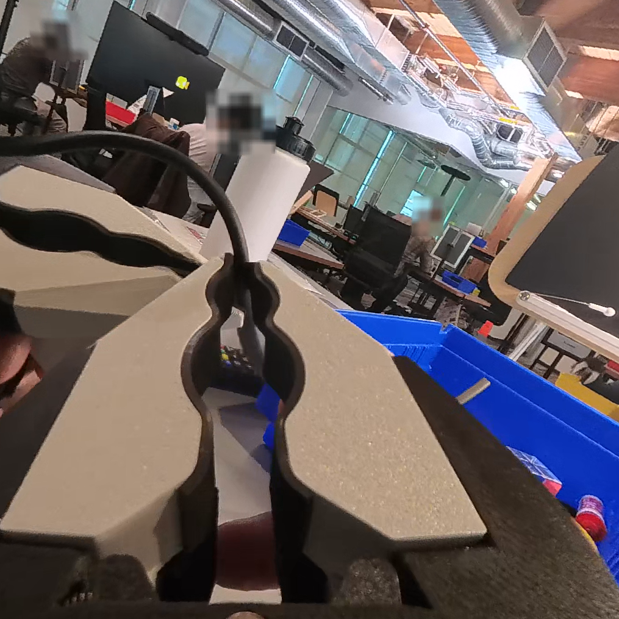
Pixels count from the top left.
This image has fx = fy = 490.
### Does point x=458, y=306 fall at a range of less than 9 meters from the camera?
yes

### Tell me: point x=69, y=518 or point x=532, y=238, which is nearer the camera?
It looks like point x=69, y=518 is nearer.

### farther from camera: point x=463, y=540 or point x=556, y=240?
Farther: point x=556, y=240

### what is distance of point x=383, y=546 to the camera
Its depth is about 0.07 meters.

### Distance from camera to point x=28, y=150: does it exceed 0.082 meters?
yes

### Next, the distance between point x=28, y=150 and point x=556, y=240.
Roughly 0.69 meters in a straight line.

